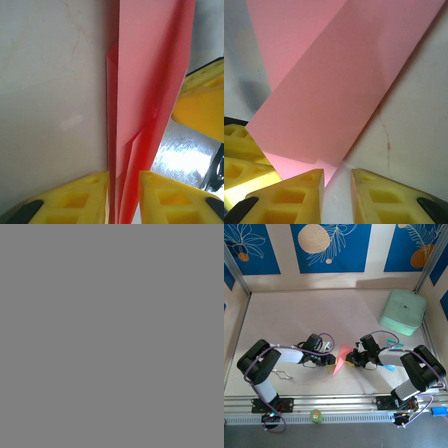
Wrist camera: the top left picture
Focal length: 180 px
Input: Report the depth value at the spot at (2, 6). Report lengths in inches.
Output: 2.2 inches.
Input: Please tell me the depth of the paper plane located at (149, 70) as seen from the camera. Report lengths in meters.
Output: The depth is 0.107 meters.
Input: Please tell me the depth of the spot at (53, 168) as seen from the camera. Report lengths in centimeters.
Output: The depth is 7.8 centimeters.
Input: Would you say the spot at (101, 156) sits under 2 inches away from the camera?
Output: No.
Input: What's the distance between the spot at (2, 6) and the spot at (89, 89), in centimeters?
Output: My estimate is 4.3 centimeters.
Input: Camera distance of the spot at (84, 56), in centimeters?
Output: Around 8.0 centimeters.
